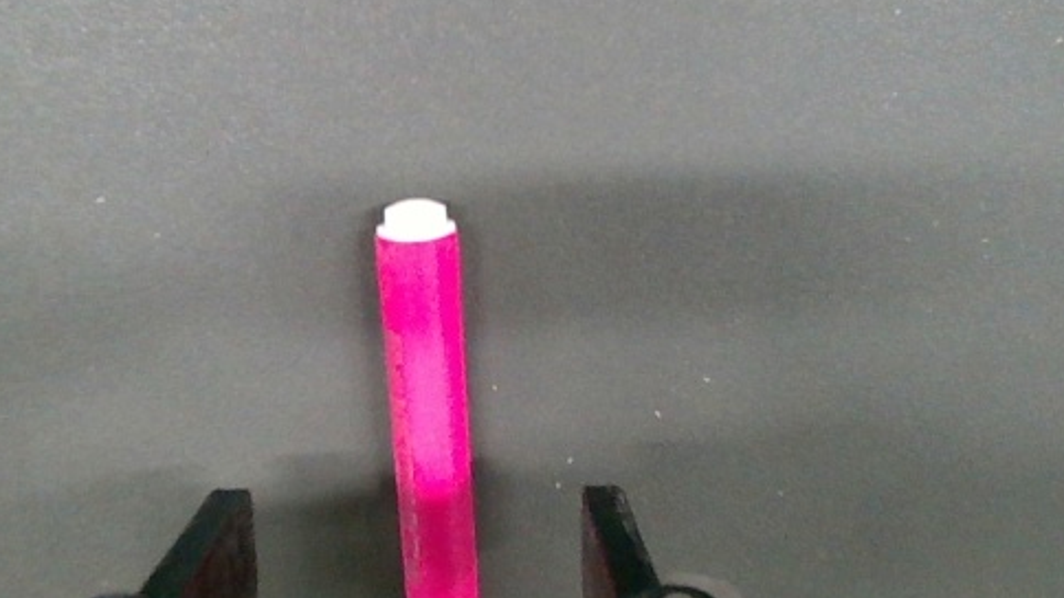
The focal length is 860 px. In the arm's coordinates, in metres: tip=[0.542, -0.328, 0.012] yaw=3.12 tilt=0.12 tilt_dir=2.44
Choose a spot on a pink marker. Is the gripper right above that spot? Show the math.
Pink marker: at (429, 432)
Where the gripper would land: (418, 545)
Error right in the picture ≈ 0.003 m
Error up in the picture ≈ 0.025 m
Picture right, in the arm's axes = (cos(yaw), sin(yaw)) = (cos(3.12), sin(3.12)) = (-1.000, 0.022)
Picture up, in the arm's axes = (-sin(yaw), cos(yaw)) = (-0.022, -1.000)
Move = error right × picture right + error up × picture up = 0.003 × (-1.000, 0.022) + 0.025 × (-0.022, -1.000) = (-0.004, -0.025) m
Goal = tip + move = (0.542, -0.328) + (-0.004, -0.025) = (0.538, -0.353) m
Distance to move = √((-0.004)² + (-0.025)²) = 0.025 m
Lined up (within 0.02 m)? 0.025 ≥ 0.02, so no
